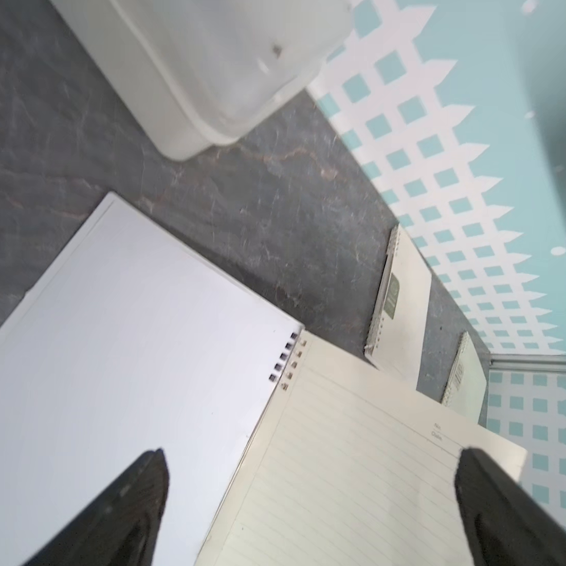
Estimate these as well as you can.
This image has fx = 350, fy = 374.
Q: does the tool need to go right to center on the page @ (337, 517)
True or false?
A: true
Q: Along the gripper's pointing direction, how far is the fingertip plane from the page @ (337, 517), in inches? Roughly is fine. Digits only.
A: 4
